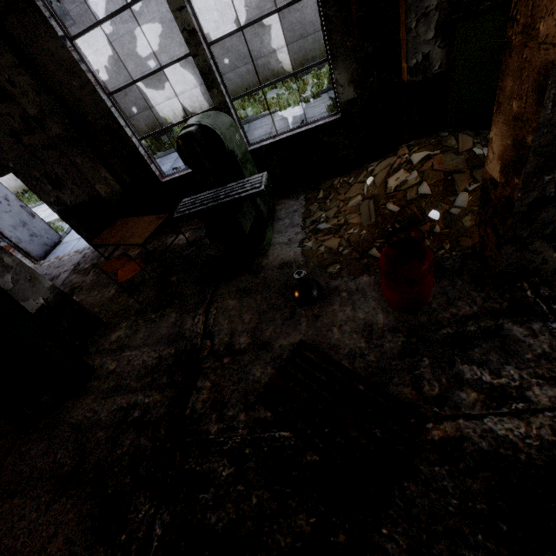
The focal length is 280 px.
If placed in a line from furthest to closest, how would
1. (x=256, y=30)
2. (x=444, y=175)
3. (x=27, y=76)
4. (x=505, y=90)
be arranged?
1. (x=256, y=30)
2. (x=27, y=76)
3. (x=444, y=175)
4. (x=505, y=90)

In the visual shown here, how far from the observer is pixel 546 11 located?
5.08ft

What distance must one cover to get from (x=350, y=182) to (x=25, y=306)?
5144 mm

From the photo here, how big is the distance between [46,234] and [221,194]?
763cm

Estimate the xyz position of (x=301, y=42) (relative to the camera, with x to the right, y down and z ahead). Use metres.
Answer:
(1.01, -9.94, 11.71)

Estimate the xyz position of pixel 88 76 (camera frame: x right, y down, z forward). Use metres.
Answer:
(-3.06, -3.24, 4.48)

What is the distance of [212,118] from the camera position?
3807 millimetres

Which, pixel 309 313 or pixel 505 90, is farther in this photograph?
pixel 309 313

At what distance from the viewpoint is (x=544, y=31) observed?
1.59m

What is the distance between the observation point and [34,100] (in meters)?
4.55

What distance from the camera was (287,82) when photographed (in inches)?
485

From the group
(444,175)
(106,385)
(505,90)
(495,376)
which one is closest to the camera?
(505,90)

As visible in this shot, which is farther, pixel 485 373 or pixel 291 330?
pixel 291 330

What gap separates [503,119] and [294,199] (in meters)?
3.61

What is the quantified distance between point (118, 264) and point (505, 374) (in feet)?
15.9

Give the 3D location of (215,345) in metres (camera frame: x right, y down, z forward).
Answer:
(-0.81, 0.88, 3.64)

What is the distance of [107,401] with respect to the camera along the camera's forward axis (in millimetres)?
3633

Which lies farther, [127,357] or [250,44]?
[250,44]

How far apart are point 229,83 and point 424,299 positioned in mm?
14167

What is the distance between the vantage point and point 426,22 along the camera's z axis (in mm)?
3672

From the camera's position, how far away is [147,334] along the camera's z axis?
4262 mm

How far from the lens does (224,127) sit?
392 centimetres

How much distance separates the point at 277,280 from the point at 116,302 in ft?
10.5
